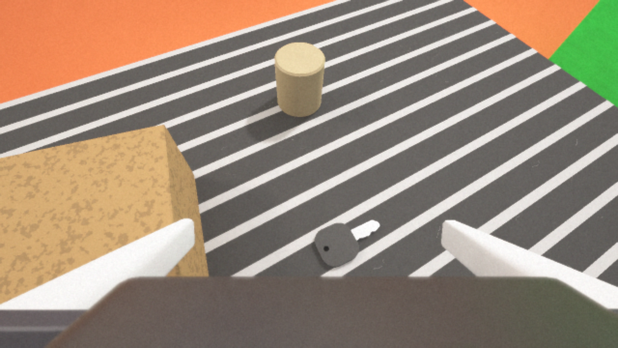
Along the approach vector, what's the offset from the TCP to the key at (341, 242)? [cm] 7 cm.
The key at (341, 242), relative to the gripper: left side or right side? Right.
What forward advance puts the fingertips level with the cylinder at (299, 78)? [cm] 11 cm.
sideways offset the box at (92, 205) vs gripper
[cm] 11 cm left.
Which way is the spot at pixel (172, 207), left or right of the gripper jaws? Left.
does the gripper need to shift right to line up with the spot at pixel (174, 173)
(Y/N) N.
